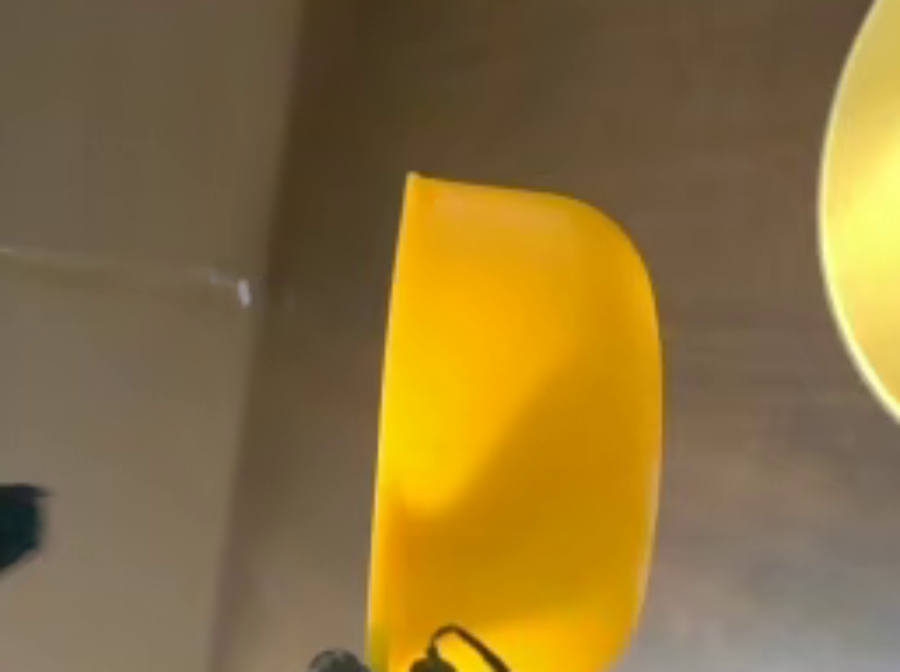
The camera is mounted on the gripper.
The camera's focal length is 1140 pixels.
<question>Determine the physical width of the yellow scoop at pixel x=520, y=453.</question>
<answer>2.7 cm</answer>
